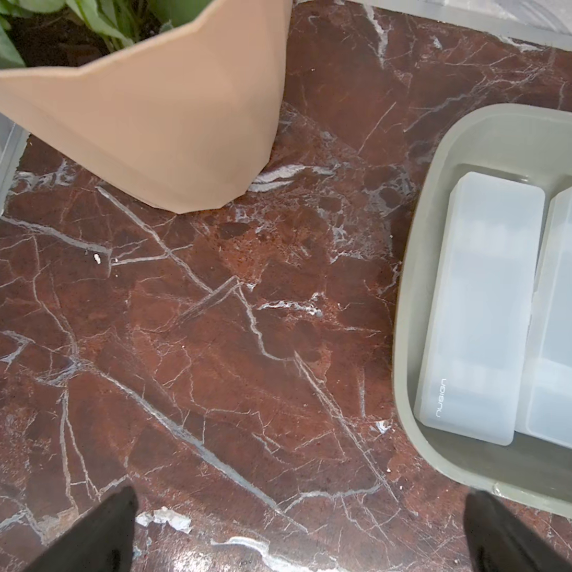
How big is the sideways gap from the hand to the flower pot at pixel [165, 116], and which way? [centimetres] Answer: Left by 6.2 centimetres
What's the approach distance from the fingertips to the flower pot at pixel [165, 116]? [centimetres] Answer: 12.5 centimetres
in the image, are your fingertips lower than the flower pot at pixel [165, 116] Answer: Yes
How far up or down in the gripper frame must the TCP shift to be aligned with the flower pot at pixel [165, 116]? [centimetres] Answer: Up by 9.0 centimetres
